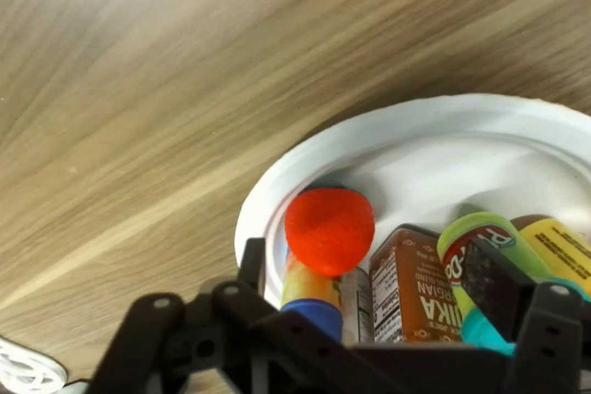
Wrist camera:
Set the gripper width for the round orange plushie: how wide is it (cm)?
approx. 4.3 cm
